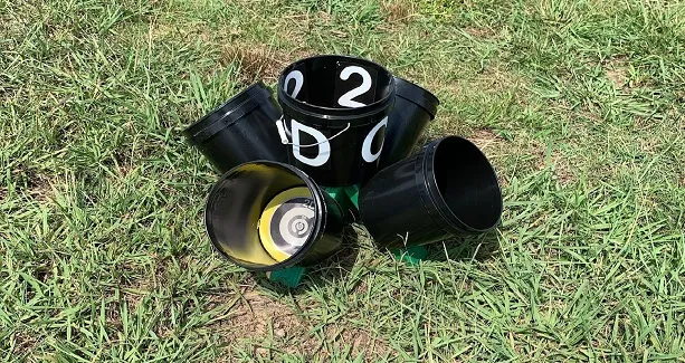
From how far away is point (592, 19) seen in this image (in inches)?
126

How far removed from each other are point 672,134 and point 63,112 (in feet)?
8.18

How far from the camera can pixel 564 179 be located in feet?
8.05

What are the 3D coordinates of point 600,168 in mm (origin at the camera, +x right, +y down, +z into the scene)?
(1022, -53, 2469)

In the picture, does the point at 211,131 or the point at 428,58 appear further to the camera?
the point at 428,58

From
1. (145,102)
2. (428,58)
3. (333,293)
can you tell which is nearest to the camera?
(333,293)

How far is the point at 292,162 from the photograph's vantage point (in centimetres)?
202

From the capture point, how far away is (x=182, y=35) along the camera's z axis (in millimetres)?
2918

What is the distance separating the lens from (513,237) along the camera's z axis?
213 cm

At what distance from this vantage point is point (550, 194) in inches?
90.7

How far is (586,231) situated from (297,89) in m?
1.10

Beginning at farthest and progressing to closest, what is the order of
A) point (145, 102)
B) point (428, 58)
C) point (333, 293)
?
point (428, 58), point (145, 102), point (333, 293)

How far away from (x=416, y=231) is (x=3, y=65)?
188cm

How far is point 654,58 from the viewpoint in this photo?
3010 mm

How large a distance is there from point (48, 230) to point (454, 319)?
52.7 inches

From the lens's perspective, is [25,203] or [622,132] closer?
[25,203]

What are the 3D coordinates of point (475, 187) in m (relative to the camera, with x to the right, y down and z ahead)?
(0.43, 0.02, 2.01)

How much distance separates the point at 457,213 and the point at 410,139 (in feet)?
1.02

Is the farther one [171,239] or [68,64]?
[68,64]

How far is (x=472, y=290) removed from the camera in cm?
199

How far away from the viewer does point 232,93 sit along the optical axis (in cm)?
258

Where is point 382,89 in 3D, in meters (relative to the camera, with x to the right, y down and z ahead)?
(0.13, -0.29, 2.00)

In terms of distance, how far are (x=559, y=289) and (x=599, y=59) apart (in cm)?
151
